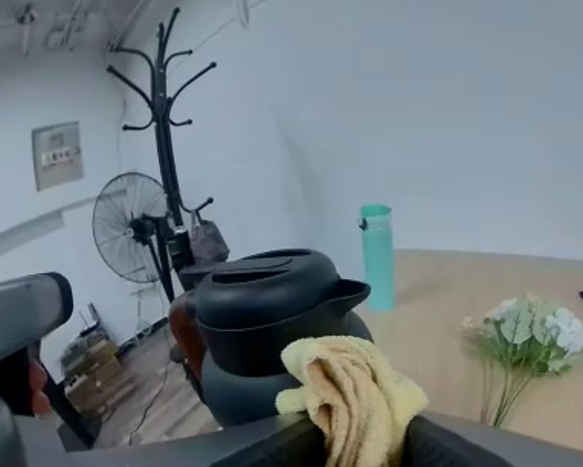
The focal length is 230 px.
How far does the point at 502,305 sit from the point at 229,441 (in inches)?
14.48

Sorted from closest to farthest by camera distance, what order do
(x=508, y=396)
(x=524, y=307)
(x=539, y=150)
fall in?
(x=508, y=396) → (x=524, y=307) → (x=539, y=150)

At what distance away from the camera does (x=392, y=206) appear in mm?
932

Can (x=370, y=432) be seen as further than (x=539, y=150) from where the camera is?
No

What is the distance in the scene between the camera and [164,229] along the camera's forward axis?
0.791 meters

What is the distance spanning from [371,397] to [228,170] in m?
1.500

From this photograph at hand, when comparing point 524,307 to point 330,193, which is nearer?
point 524,307

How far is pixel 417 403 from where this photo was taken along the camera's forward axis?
69 millimetres

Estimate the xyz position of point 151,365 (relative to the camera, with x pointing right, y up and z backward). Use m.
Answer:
(-1.308, -1.057, -1.807)

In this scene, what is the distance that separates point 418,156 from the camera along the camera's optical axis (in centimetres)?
83.3

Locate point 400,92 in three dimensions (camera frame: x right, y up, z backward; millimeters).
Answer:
(388, 587, -830)

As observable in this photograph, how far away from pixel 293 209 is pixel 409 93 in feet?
2.439

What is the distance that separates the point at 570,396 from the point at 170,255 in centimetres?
102.9

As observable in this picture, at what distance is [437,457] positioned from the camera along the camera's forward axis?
0.144ft

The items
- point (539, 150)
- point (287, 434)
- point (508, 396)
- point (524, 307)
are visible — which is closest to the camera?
point (287, 434)

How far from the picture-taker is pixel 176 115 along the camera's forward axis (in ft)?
5.450

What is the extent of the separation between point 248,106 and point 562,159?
1.452 m

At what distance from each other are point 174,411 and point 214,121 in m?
1.806

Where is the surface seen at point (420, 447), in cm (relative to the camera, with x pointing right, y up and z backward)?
(4.4, -8.0, -5.3)

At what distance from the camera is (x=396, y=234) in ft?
3.094

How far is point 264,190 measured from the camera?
1.315 metres

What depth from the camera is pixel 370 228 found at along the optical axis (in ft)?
1.442

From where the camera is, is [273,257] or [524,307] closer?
[273,257]
